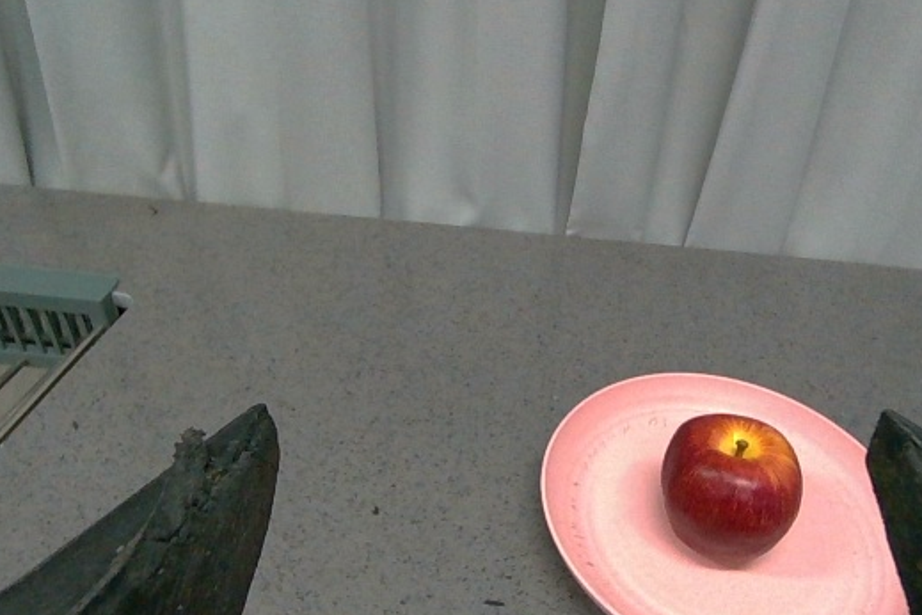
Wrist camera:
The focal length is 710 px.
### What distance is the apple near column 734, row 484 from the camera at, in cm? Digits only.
38.2

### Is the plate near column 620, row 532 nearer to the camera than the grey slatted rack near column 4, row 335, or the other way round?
plate

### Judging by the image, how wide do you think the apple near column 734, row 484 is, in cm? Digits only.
7.5

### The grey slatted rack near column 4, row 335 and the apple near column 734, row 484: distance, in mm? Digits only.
659

